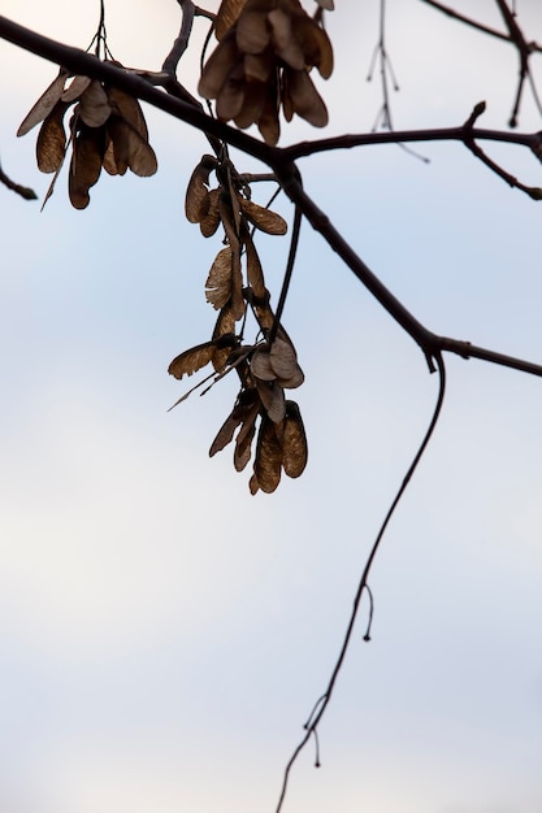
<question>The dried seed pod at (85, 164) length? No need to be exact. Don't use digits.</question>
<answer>three centimetres</answer>
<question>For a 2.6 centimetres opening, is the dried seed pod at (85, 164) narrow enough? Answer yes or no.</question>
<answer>yes</answer>
